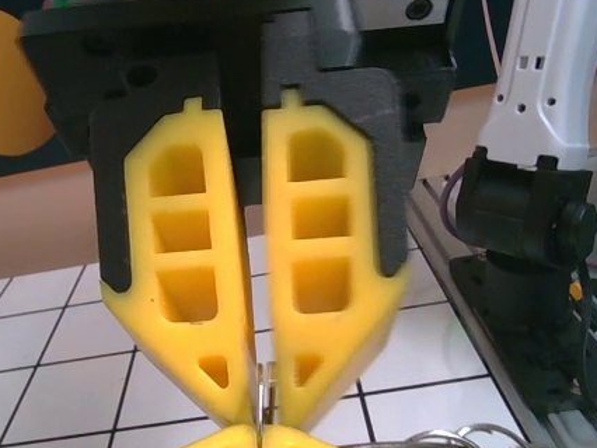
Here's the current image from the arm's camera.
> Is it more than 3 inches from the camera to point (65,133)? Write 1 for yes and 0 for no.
1
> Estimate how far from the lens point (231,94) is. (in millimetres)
132 millimetres.
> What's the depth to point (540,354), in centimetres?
42.7 centimetres.
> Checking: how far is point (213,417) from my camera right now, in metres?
0.101 metres.
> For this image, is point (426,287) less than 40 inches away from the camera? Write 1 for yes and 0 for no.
1
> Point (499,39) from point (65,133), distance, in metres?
0.658 metres.
